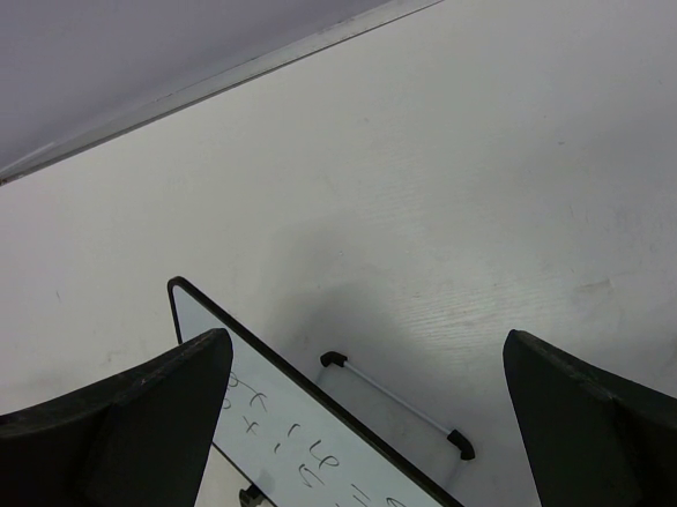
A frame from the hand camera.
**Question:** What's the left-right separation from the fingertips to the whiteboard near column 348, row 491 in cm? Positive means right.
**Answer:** -0.9

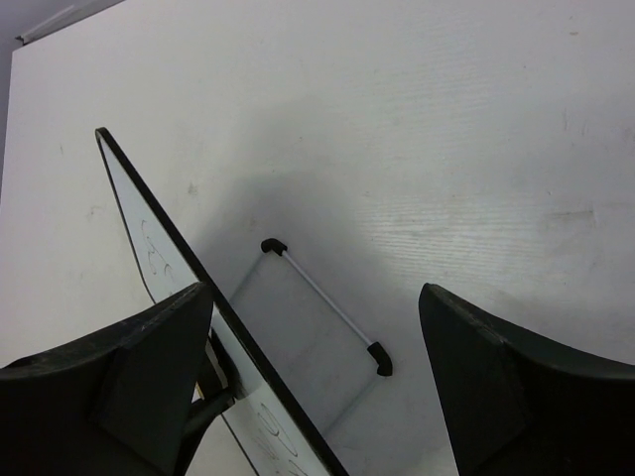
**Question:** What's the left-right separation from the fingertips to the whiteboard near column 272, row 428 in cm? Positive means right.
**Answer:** -1.9

